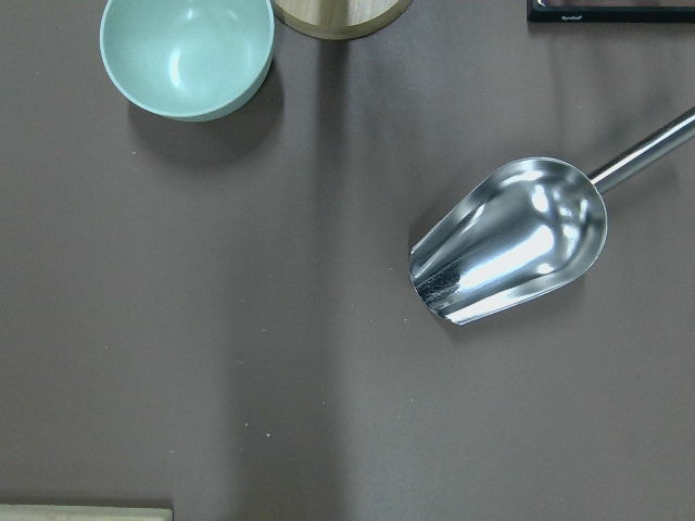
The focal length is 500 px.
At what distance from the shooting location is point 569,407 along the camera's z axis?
391 millimetres

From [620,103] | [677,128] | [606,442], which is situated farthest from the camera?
[620,103]

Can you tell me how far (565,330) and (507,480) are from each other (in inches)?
4.92

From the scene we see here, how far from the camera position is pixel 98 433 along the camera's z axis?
41.1cm

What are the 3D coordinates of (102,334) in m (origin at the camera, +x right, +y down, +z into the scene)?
(-0.205, 0.063, 0.419)

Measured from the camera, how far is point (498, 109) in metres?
0.418

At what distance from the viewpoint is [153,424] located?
16.09 inches

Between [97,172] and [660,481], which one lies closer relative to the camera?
[660,481]

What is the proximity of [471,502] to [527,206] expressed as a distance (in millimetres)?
232

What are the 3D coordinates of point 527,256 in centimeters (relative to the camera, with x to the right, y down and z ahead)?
(13.5, -0.2, 38.1)

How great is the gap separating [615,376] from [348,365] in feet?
0.686

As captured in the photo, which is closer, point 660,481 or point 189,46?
point 660,481

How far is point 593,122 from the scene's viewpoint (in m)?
0.413

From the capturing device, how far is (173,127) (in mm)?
433

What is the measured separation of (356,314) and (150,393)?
181 mm

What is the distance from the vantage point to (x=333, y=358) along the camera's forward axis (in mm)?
406

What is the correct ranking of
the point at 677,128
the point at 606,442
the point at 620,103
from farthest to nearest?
the point at 620,103, the point at 606,442, the point at 677,128

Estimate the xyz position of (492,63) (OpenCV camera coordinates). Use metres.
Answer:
(0.121, -0.164, 0.422)

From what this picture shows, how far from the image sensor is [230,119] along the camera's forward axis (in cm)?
43.1

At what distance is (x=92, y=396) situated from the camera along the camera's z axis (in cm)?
41.4

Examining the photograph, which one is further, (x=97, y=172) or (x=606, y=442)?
(x=97, y=172)

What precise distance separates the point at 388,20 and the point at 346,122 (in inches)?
3.73

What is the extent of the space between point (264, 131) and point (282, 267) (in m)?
0.117
